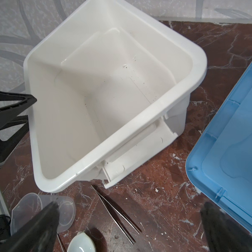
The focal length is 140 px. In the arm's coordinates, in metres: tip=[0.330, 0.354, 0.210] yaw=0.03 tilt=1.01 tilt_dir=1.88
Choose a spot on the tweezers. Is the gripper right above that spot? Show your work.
Tweezers: at (121, 214)
Where the gripper would land: (170, 206)
Error right in the image: about -0.097 m
Error up in the image: about -0.013 m
Image right, in the arm's axes = (cos(yaw), sin(yaw)) = (cos(0.03), sin(0.03)) = (1.000, 0.030)
Image up, in the arm's axes = (-sin(yaw), cos(yaw)) = (-0.030, 1.000)
Move = error right * image right + error up * image up = -0.097 * (1.000, 0.030) + (-0.013) * (-0.030, 1.000) = (-0.097, -0.016) m
New position = tip + move = (0.330, 0.354) + (-0.097, -0.016) = (0.233, 0.338) m
Length of the move = sqrt((-0.097)^2 + (-0.016)^2) = 0.098 m
Lined up (within 0.02 m)? 0.098 >= 0.02, so no
